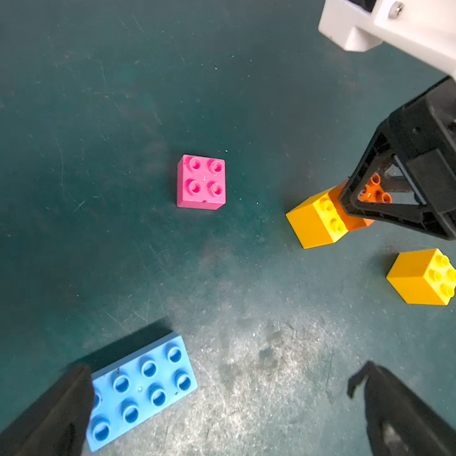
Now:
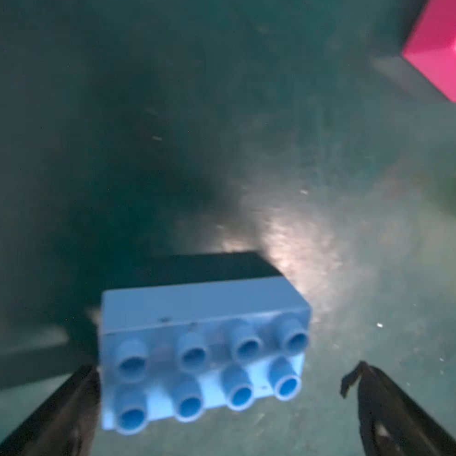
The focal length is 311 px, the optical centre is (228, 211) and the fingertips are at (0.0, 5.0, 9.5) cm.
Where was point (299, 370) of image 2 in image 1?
[190, 371]
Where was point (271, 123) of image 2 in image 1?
[129, 263]
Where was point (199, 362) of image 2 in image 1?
[127, 386]
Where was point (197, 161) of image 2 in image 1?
[100, 296]
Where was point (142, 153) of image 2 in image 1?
[73, 305]
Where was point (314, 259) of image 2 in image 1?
[187, 314]
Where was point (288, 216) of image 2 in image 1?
[159, 299]
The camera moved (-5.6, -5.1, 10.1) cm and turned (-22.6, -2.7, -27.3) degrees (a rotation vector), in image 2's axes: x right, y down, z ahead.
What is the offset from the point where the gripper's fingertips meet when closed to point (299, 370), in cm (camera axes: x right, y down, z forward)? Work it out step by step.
Match in image 1: (190, 371)
Lens distortion: small
Corrected for the turn = (190, 371) rotated by (22.6, 2.7, 27.3) degrees = (173, 212)
Shift in y = 212 - 370 = -158 px
Pixels from centre = 212 - 211 = 1 px
Depth = (focal length · move down - pixels from centre · move ahead) / shift = (311 · (-5.1) - 1 · 10.1) / (-158) = (-1586.1 - 10.1) / (-158) = -1596.2 / (-158) = 10.1 cm
Right of the camera ≈ 2.3 cm
Down from the camera ≈ 4.8 cm
Offset = (right, down, depth) - fingertips = (2.3, 4.8, 10.1) - (0.0, 5.0, 9.5) = (2.3, -0.2, 0.6) cm
If I closed now, would that point be between the fingertips? maybe
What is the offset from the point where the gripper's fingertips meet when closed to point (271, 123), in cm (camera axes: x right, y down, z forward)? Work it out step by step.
Match in image 1: (129, 263)
Lens distortion: small
Corrected for the turn = (129, 263) rotated by (22.6, 2.7, 27.3) degrees = (157, 93)
Shift in x = 157 - 271 = -114 px
Pixels from centre = 157 - 228 = -71 px
Depth = (focal length · move right - pixels from centre · move ahead) / shift = (311 · (-5.6) - (-71) · 10.1) / (-114) = (-1741.6 - (-717.1)) / (-114) = -1024.5 / (-114) = 9.0 cm
Right of the camera = (x - centre x) · depth / focal length = (271 - 228) · 9.0 / 311 = 1.2 cm
Down from the camera = (y - centre y) · depth / focal length = (123 - 211) · 9.0 / 311 = -2.5 cm
Offset = (right, down, depth) - fingertips = (1.2, -2.5, 9.0) - (0.0, 5.0, 9.5) = (1.2, -7.5, -0.5) cm
If I closed now, would that point be between the fingertips? no
